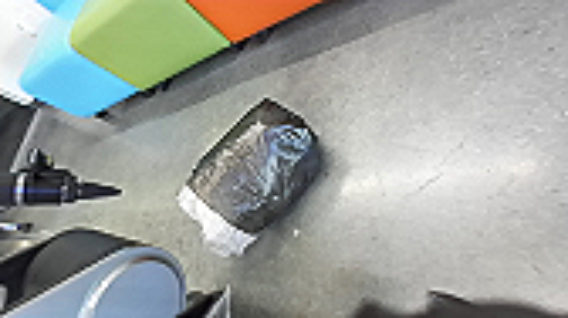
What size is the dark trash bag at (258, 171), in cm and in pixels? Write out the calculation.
True size ~ 29.3 cm
Edge pixels: (219, 211), (305, 125)
Size in the image = sqrt((305 - 219)**2 + (211 - 125)**2) = 122 px
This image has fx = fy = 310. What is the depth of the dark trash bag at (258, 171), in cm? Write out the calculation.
Depth = focal length * true size / size in the image = 310 * 29.3 / 122 = 74.5 cm
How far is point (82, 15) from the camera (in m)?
1.154
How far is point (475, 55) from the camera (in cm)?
75.2
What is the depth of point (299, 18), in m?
1.194
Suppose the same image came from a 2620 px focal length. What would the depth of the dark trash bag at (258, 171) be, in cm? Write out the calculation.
Depth = focal length * true size / size in the image = 2620 * 29.3 / 122 = 629.2 cm
